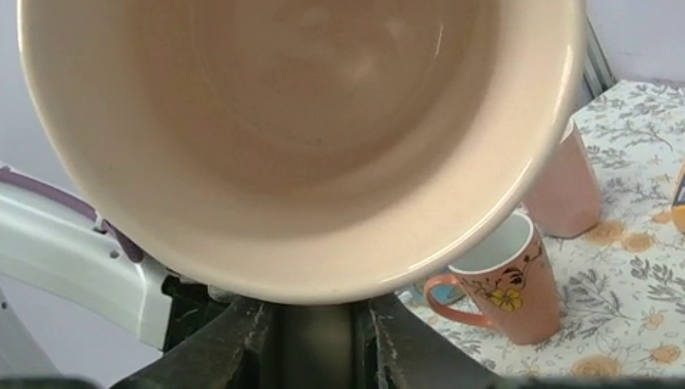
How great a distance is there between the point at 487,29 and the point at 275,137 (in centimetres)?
5.5

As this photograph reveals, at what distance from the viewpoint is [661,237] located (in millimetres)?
592

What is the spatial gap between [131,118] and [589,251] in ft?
1.914

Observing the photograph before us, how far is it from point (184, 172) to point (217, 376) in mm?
62

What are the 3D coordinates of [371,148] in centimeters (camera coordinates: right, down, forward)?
(0.7, -1.1, 14.7)

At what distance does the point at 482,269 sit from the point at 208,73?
1.332 feet

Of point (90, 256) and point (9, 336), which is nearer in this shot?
point (90, 256)

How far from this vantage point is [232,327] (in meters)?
0.097

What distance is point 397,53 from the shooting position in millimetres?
146

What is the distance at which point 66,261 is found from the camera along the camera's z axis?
359 mm

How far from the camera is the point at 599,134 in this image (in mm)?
795

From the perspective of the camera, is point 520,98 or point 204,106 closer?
point 520,98

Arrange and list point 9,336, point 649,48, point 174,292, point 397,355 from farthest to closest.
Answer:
point 649,48, point 9,336, point 174,292, point 397,355

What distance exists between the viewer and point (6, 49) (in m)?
0.706

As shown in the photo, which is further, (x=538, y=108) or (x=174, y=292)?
(x=174, y=292)

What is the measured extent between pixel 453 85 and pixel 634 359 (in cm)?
44.0

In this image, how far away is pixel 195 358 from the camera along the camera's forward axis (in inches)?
3.31

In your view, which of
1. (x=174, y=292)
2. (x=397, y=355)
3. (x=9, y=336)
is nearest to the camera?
(x=397, y=355)

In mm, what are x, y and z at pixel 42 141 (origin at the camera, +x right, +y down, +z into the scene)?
(-369, -65, 746)

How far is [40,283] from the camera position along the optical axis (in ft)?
1.212

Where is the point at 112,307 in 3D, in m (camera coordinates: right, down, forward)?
(-0.136, 0.067, 0.361)

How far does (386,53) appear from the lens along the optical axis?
0.147 meters

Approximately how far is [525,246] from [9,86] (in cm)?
60.7
